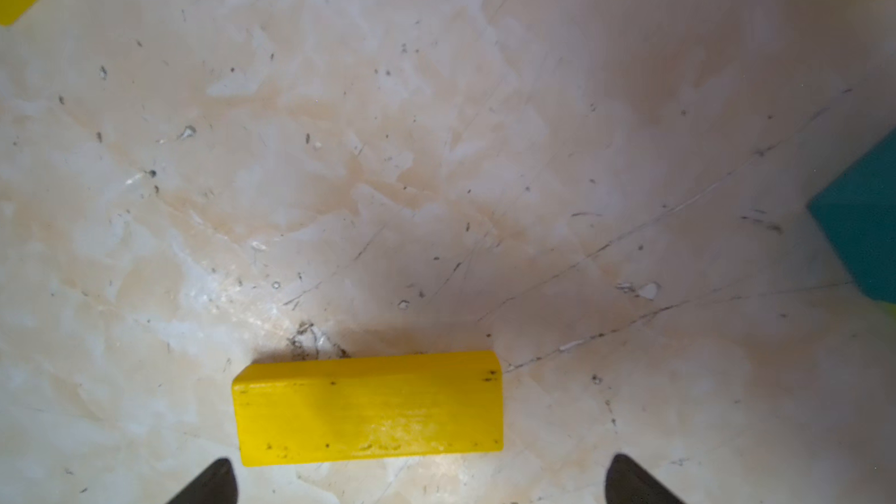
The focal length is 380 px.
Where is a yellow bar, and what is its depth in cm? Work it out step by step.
Position in the image: (351, 409)
Endpoints: (235, 416), (502, 400)
Apparent size = sqrt((502 - 235)**2 + (416 - 400)**2) = 267 px
Actual size ~ 9.0 cm
Depth = focal length * actual size / apparent size = 380 * 9.0 / 267 = 12.8 cm
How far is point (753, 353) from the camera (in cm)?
14.1
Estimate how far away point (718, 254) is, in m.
0.136
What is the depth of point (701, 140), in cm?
13.0
